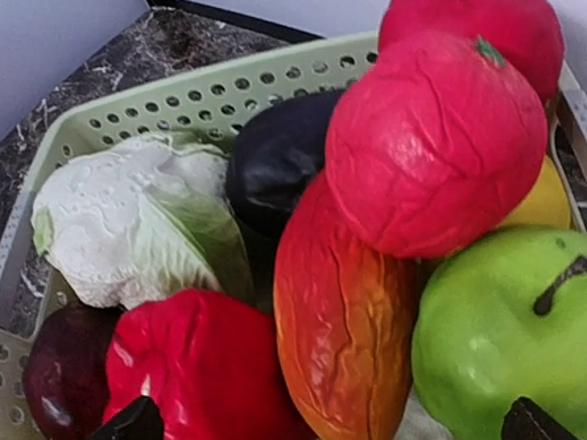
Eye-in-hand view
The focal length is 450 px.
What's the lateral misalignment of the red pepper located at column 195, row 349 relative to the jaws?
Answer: 1.8 in left, approximately.
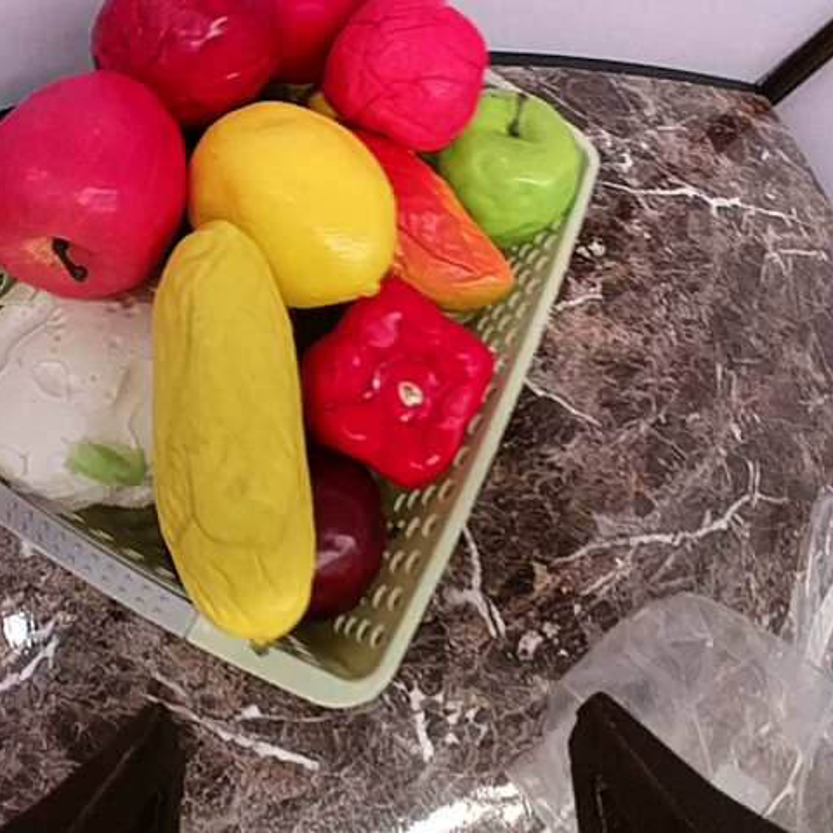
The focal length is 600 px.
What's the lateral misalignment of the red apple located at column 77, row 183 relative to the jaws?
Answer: 3.3 in left, approximately.
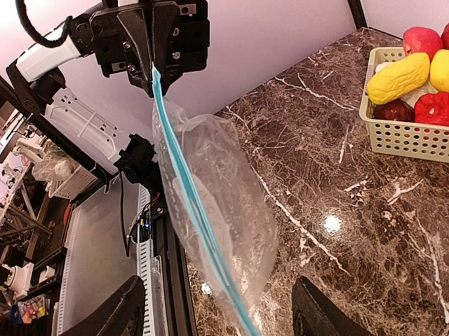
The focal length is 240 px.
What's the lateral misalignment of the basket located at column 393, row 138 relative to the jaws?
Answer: 10.0 in right, approximately.
